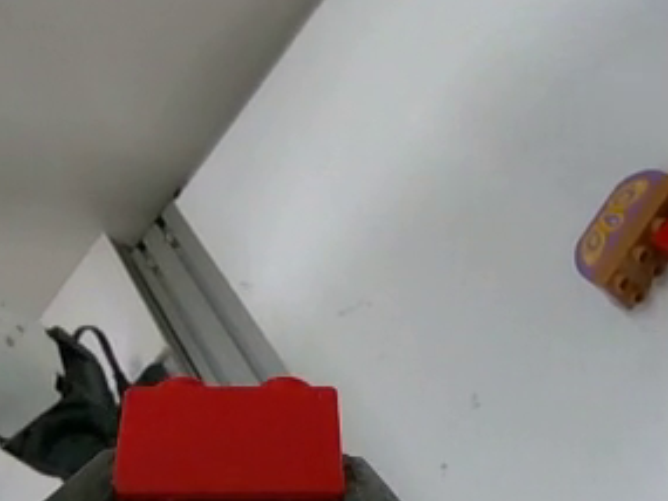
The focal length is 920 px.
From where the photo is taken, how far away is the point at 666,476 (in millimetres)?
429

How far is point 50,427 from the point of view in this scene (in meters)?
0.550

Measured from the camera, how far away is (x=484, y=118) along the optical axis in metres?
0.610

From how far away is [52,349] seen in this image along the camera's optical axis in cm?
55.3

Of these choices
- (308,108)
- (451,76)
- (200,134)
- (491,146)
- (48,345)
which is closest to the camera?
(48,345)

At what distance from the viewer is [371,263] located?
0.623 m

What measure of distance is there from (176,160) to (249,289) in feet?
0.706

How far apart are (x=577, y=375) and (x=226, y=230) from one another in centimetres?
35.6

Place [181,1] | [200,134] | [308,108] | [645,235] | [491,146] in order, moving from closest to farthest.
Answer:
[645,235] < [491,146] < [308,108] < [181,1] < [200,134]

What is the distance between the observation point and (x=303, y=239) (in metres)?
0.681

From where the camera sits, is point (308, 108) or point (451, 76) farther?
point (308, 108)

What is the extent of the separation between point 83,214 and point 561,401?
520mm

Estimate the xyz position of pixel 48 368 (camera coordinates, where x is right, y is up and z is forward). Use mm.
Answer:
(-172, -71, 537)

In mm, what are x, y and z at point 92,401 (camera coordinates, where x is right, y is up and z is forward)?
(-150, -94, 557)

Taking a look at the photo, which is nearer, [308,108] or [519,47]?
[519,47]

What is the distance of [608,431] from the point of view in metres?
0.458

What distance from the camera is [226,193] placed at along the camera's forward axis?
2.550 ft

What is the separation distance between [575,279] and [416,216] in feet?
0.444

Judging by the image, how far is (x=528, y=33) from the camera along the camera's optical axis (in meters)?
0.617

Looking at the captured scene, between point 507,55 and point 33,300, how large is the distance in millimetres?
507

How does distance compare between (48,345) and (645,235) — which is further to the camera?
(48,345)

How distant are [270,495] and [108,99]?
73.1 cm

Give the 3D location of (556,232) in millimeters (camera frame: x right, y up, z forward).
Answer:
(125, 9, 533)
